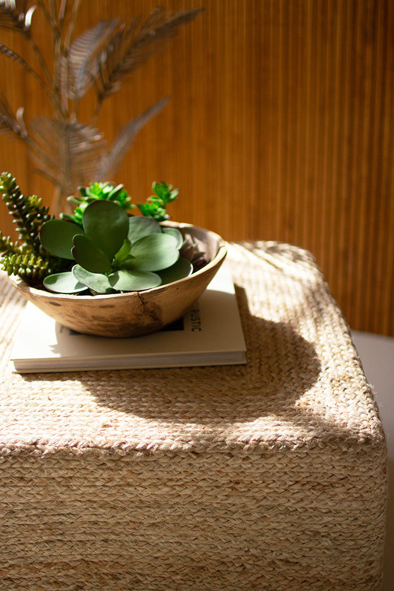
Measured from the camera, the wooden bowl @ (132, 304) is 81.2 centimetres away.
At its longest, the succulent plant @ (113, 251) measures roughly 16.1 centimetres.
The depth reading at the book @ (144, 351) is 86.1 centimetres.
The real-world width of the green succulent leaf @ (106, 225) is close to 4.8 centimetres.
